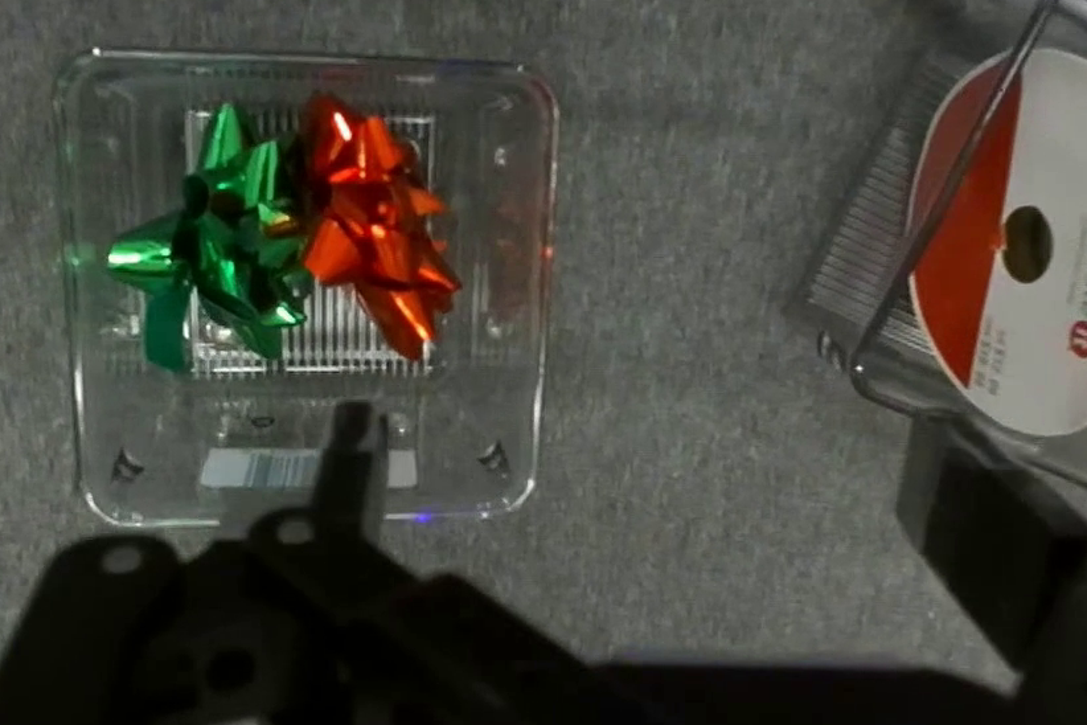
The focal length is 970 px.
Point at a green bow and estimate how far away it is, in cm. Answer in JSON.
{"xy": [217, 250], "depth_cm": 22.0}
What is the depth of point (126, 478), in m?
0.226
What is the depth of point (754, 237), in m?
0.298
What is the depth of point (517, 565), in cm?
31.5
